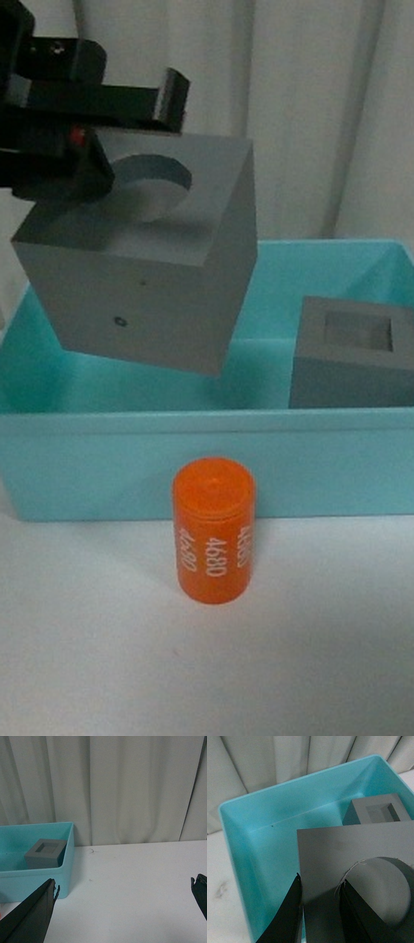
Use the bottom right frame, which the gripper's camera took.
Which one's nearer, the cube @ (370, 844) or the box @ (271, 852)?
the cube

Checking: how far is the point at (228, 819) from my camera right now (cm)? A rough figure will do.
approximately 28 centimetres

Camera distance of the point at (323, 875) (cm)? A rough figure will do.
approximately 9 centimetres

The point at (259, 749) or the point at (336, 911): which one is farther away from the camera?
the point at (259, 749)

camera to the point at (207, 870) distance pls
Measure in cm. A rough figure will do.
approximately 33 centimetres

